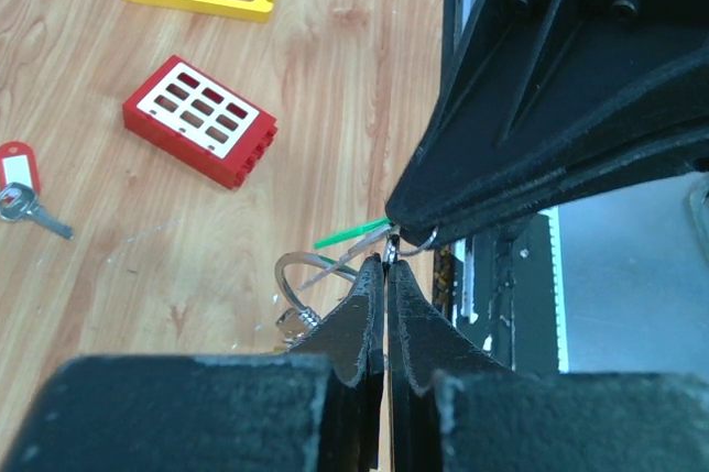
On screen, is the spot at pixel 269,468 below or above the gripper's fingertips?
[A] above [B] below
B
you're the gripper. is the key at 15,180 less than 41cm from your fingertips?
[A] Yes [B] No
A
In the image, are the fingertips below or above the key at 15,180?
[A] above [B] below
B
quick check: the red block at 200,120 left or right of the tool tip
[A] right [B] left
B
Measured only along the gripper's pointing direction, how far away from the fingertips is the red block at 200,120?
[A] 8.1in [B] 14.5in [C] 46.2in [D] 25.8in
A
